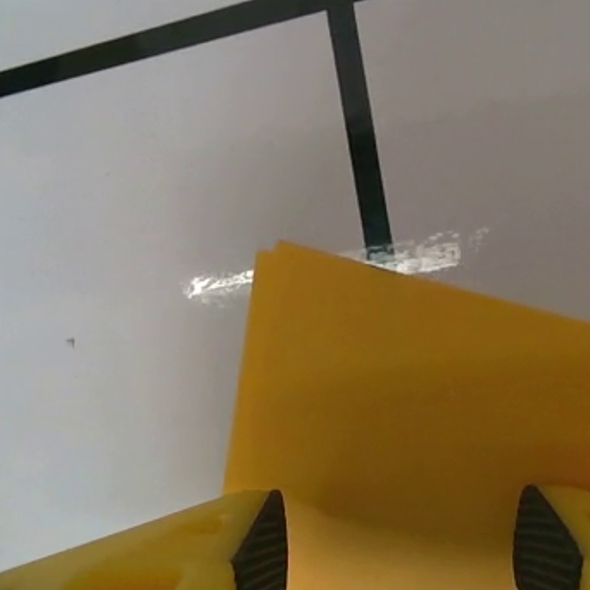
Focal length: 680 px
Checking alignment with the orange-yellow sheet located at (528, 402): does the arm go left or right?

right

wrist cam: the orange-yellow sheet located at (528, 402) above or below the jaws' center line, how far
Answer in inches.

0.6 up

how far is the orange-yellow sheet located at (528, 402) in front of gripper along the direction its pointing
Answer in inches. Number only.

0.2

